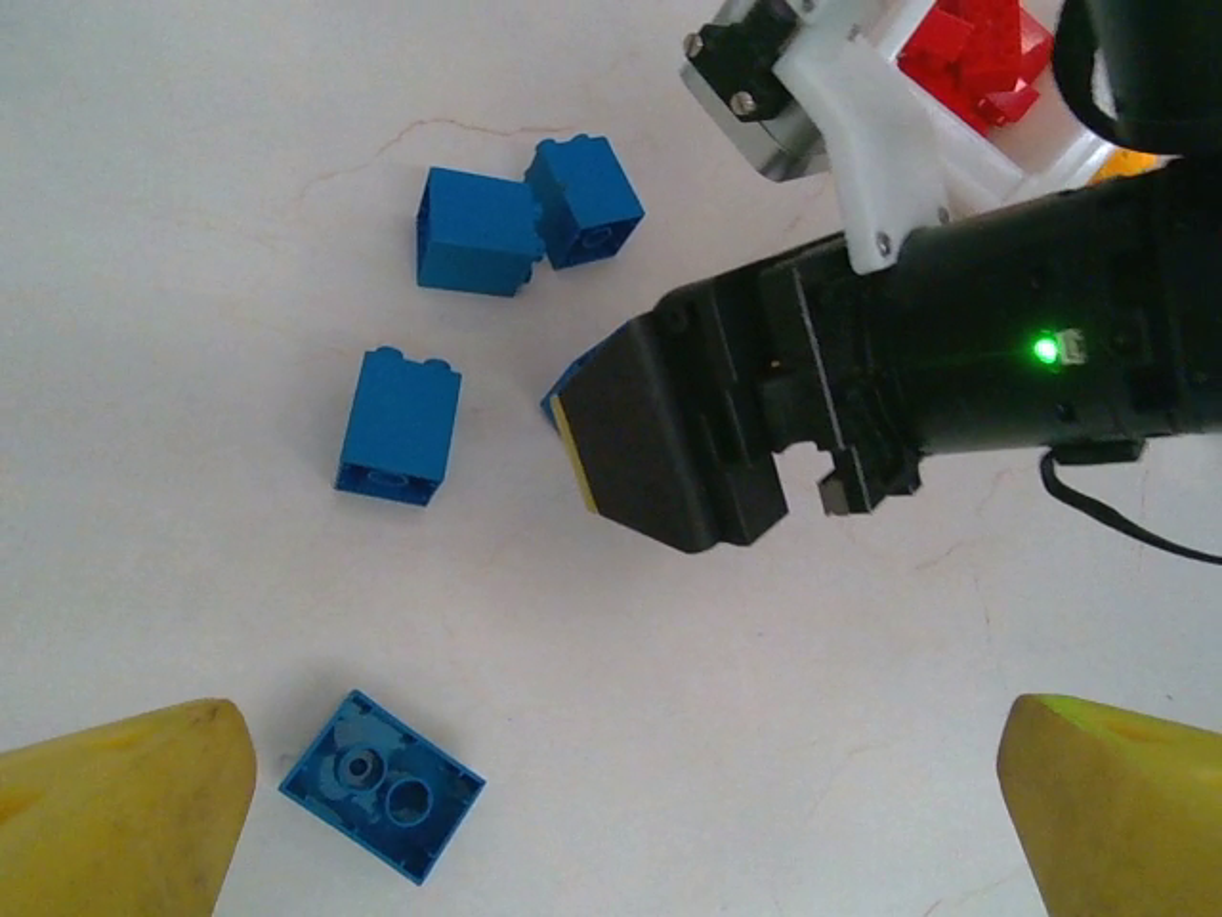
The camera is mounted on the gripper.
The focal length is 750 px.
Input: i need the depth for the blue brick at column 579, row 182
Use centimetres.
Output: 29.2 centimetres
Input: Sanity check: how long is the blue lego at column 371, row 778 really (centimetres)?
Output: 4.6 centimetres
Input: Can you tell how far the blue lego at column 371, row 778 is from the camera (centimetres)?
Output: 21.0 centimetres
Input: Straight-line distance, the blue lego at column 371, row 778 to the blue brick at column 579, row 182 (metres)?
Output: 0.221 metres
